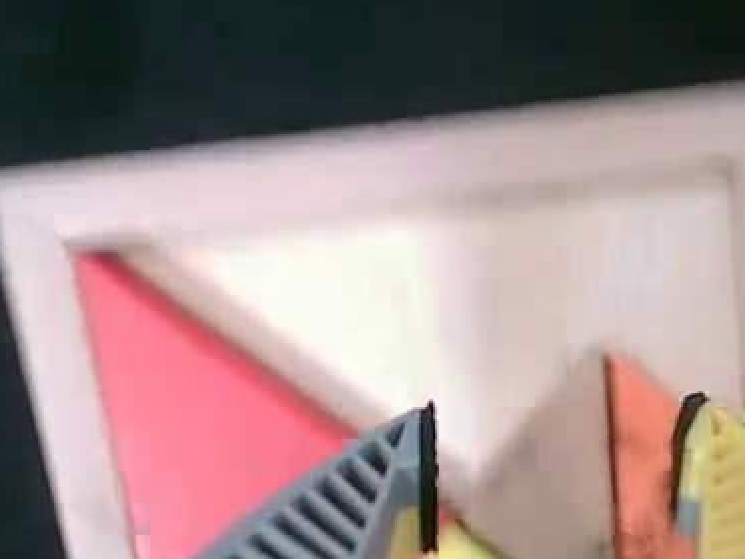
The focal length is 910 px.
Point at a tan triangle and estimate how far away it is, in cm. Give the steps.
Location: (539, 509)
Endpoints: (464, 502), (610, 495)
Size in pixels = sqrt((610 - 464)^2 + (502 - 495)^2) = 146 px
Real size: about 2.4 cm
Distance from the camera = focal length * real size / size in pixels = 910 * 2.4 / 146 = 15.0 cm
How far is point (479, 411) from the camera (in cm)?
14.3
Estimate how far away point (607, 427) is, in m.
0.145
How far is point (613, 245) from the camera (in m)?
0.139
